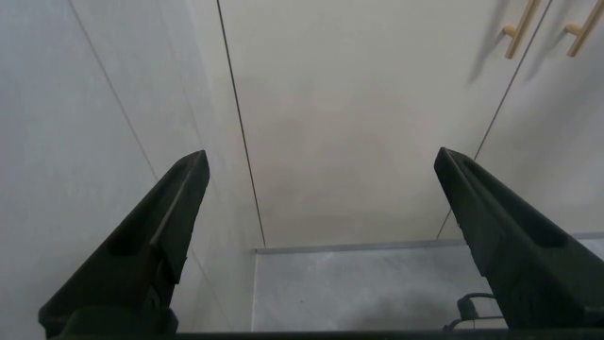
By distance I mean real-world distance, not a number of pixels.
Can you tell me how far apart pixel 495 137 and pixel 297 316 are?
1.763ft

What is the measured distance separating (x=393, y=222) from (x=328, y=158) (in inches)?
9.87

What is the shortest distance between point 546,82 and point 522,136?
0.101 metres

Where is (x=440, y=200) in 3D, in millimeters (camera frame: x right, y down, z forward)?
(285, 56, 623)

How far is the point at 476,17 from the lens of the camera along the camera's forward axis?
1.223 ft

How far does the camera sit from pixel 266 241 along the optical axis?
2.313 ft

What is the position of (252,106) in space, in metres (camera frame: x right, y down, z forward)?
(-0.071, -0.100, 0.459)

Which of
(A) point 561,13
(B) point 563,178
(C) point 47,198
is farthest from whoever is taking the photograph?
(B) point 563,178

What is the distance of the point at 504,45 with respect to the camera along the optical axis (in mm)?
402

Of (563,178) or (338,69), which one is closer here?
(338,69)

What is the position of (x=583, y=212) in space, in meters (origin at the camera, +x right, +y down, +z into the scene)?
(0.638, 0.087, 0.680)

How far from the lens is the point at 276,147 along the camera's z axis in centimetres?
51.0

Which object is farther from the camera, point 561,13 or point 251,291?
point 251,291

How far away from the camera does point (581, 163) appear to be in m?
0.564

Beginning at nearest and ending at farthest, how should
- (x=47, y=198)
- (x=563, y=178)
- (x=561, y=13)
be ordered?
(x=47, y=198)
(x=561, y=13)
(x=563, y=178)

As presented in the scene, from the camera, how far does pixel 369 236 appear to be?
2.330ft

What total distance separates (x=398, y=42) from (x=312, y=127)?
0.557 feet

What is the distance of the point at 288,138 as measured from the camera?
1.626 feet

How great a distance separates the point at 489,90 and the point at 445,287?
0.497 meters

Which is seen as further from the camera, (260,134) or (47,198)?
(260,134)

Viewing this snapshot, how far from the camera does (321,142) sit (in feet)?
1.654

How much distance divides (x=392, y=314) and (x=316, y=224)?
27.2cm

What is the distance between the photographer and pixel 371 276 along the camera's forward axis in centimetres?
75.2
